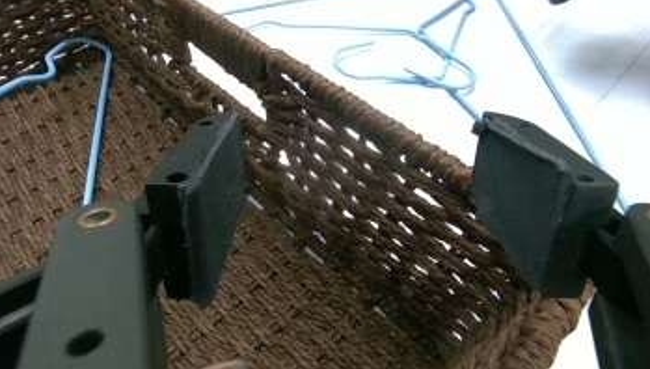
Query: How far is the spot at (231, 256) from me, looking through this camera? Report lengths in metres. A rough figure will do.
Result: It's roughly 0.24 metres from the lens.
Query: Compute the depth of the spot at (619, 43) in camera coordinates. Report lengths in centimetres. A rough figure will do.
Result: 41 centimetres from the camera.
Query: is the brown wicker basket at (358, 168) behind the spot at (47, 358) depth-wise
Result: yep
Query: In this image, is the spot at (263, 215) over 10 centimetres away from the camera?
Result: yep
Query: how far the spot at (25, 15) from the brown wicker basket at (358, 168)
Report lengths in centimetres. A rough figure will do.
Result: About 29 centimetres apart.
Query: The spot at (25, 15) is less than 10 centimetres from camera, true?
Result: nope
